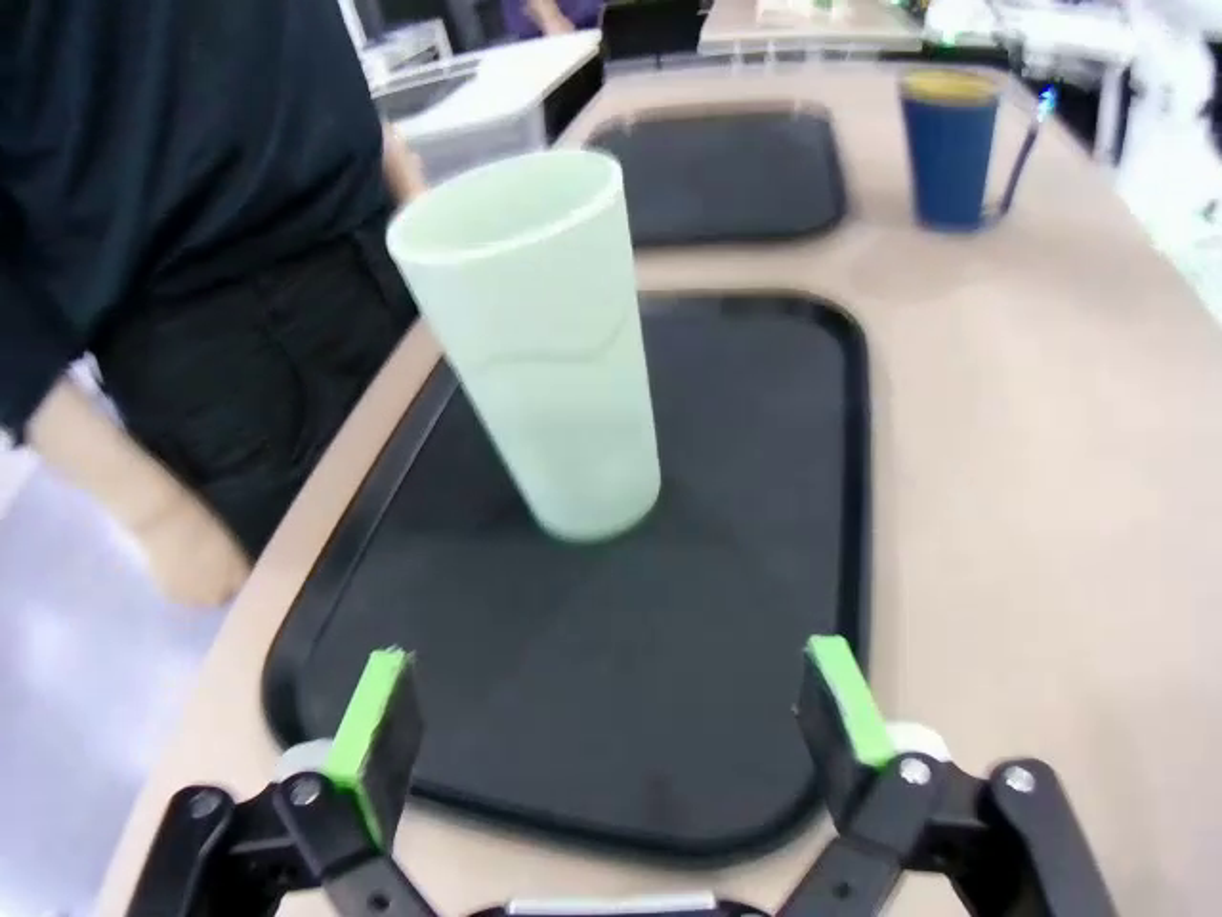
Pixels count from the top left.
**Hey, how wide's the tall pale mint-green tumbler?**
roughly 0.074 m

**Is the black tray at x=608, y=686 farther from the camera than the tall pale mint-green tumbler, or is it the other way around?**
the black tray

